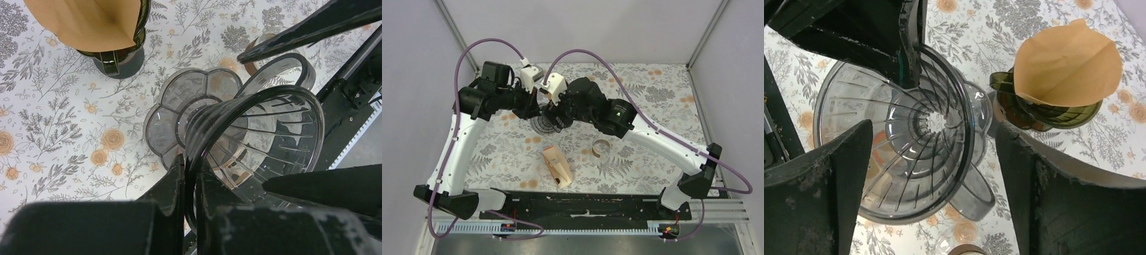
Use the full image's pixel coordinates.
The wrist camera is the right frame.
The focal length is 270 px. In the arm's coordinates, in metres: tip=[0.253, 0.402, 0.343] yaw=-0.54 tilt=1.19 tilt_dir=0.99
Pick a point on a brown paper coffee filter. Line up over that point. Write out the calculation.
Brown paper coffee filter: at (1067, 64)
Where the gripper would land: (926, 139)
Offset right in the picture ~ 0.172 m
Offset up in the picture ~ 0.098 m
Picture right, in the arm's axes = (cos(yaw), sin(yaw)) = (cos(-0.54), sin(-0.54)) = (0.858, -0.514)
Picture up, in the arm's axes = (-sin(yaw), cos(yaw)) = (0.514, 0.858)
Move = offset right * picture right + offset up * picture up = 0.172 * (0.858, -0.514) + 0.098 * (0.514, 0.858) = (0.198, -0.004) m
New position = tip + move = (0.253, 0.402) + (0.198, -0.004) = (0.451, 0.398) m
Distance to move = sqrt(0.198**2 + (-0.004)**2) = 0.198 m
Lined up already (within 0.02 m)? 0.198 >= 0.02, so no
